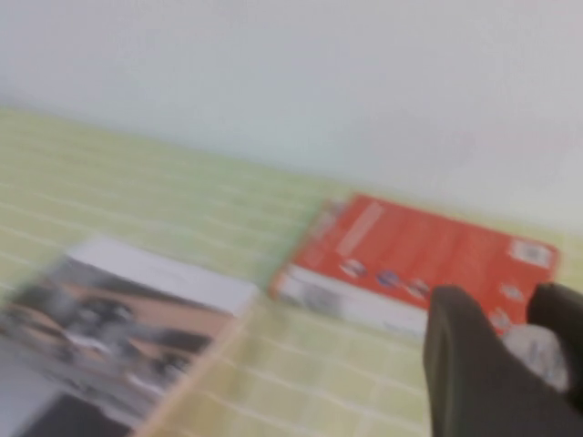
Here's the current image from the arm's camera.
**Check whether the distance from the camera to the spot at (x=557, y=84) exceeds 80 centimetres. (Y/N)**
N

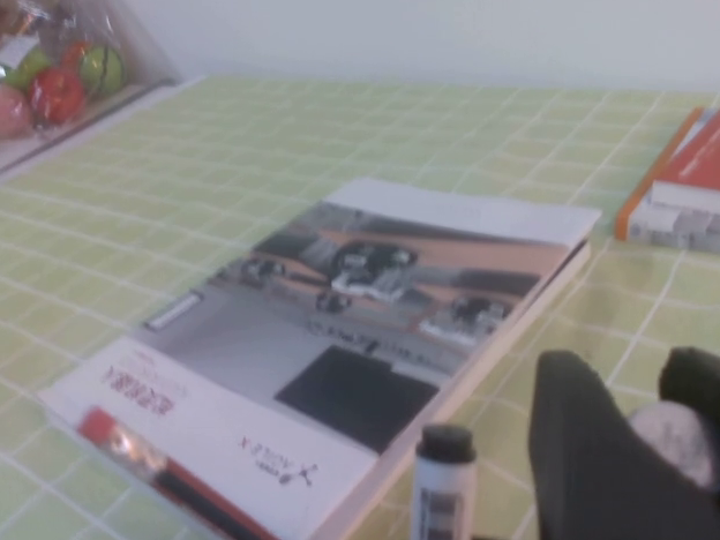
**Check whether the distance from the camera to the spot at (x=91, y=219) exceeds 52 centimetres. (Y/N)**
Y

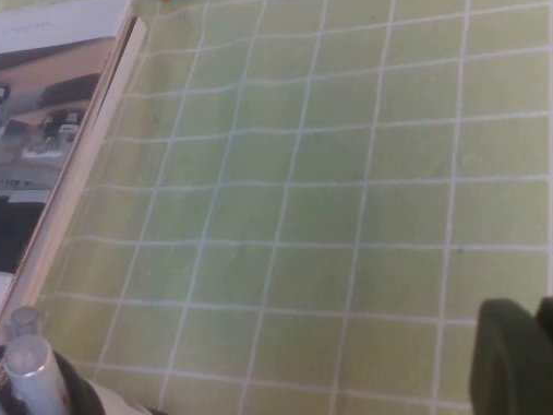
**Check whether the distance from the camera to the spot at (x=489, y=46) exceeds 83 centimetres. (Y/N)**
N

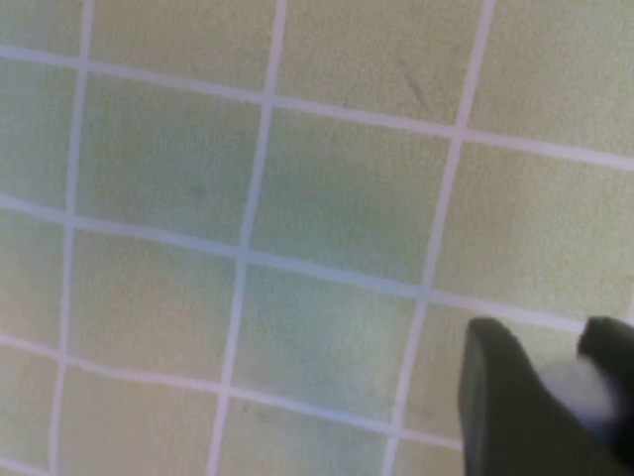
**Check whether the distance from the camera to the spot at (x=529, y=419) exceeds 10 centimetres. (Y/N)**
N

